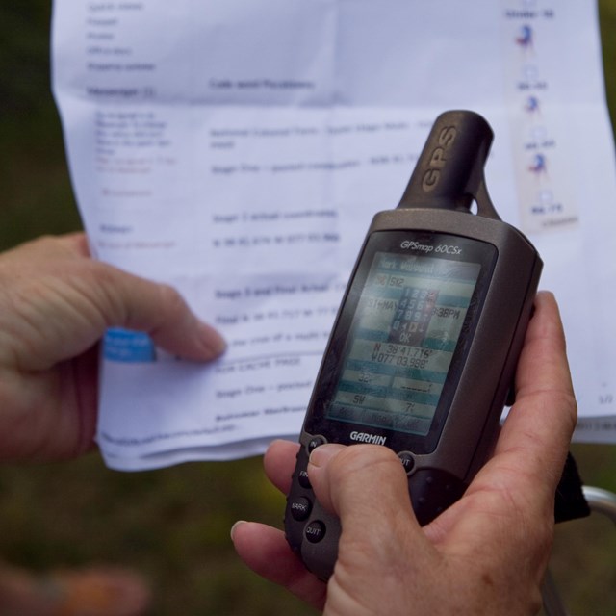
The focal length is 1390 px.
Find the distance between the handheld gps device and the camera. Use cm. Number only.
43

Distance of the gps antenna from the lens (cm)? Number only.
45

So is pixel (558, 177) further from the camera than 33 centimeters, would you say?
Yes

What is the direct line distance between the gps antenna at (452, 166) and the handheld gps device at (423, 338) (cm)? Number only.
6

Tell me how far into the scene pixel (572, 74) sits, measured from the camera. Use cm. Number only.
54

Given 20 centimeters, is pixel (236, 171) nearer the camera than that?
No

How far away from the viewer does pixel (143, 176) sit (cm)? Number only.
54

